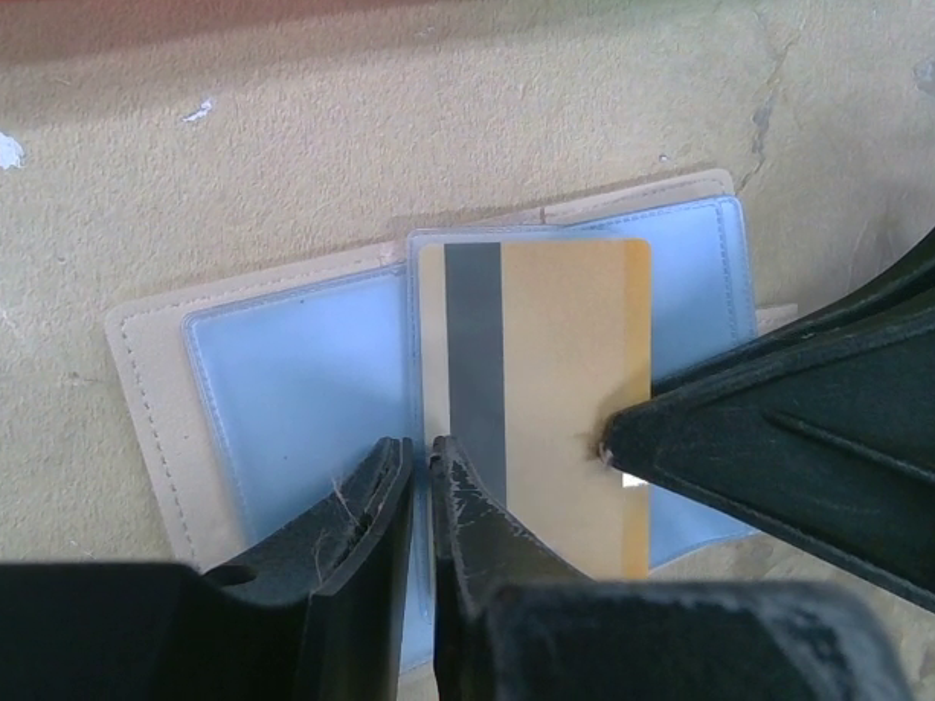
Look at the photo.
### How far does the arm still need to advance before the fingertips are even with the card holder at 287,398 in cm? Tell me briefly.
0.7 cm ahead.

### Is the gripper currently to the right of the card holder at 287,398, so that it must move left? Write 1 for yes and 0 for no.
1

### Should the end effector go left or right so it's aligned with the gold card at 562,337? Tell me briefly.
Right, judging by the image.

### How much does the wrist need to advance for the fingertips to be even with the gold card at 562,337 in cm? Tell me briefly.
Approx. 2.3 cm.

